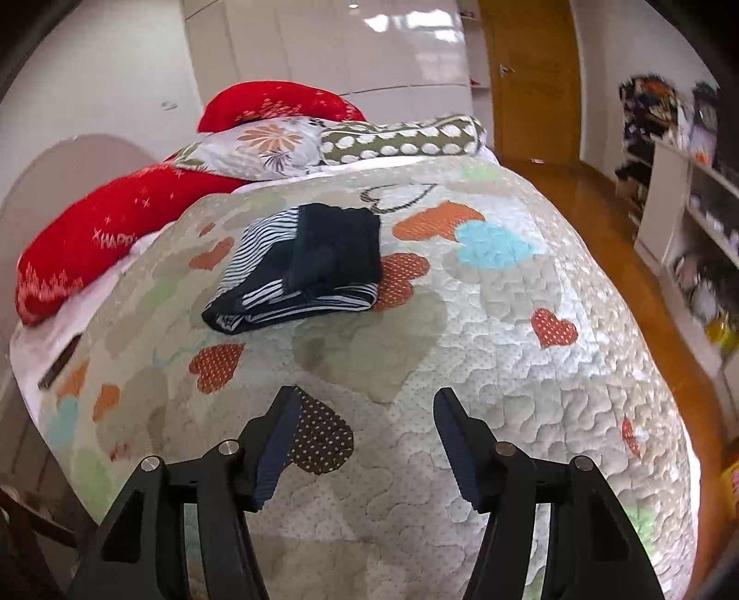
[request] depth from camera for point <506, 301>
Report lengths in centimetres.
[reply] 22.4
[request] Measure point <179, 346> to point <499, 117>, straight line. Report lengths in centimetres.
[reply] 282.0
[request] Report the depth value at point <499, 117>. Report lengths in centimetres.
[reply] 186.9
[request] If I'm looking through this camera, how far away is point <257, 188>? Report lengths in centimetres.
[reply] 64.5
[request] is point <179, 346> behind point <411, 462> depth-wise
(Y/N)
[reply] Y
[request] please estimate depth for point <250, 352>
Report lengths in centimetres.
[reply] 23.5
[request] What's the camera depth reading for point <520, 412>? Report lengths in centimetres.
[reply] 15.4
